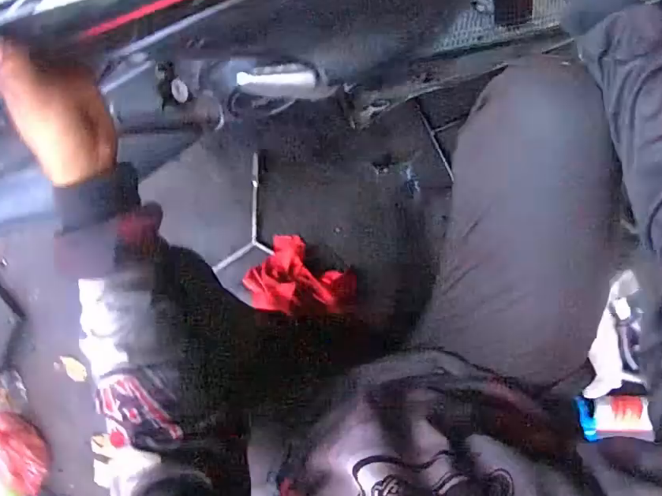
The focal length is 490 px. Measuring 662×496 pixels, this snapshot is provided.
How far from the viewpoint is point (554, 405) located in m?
0.415

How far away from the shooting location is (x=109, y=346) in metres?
0.345

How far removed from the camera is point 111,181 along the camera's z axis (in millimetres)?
340

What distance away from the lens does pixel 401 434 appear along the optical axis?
0.359m

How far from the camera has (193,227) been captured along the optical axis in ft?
2.636

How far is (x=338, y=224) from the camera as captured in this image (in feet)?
2.595

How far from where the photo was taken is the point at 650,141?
0.290 meters

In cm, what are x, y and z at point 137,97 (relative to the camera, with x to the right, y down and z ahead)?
(-23.4, -16.9, 52.2)

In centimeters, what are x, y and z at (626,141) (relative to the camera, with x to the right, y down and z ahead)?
(22.2, -7.7, 31.0)

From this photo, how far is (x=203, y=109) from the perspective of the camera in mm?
583

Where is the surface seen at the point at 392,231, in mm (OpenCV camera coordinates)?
(100, -27, 787)

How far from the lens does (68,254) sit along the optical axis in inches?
13.31
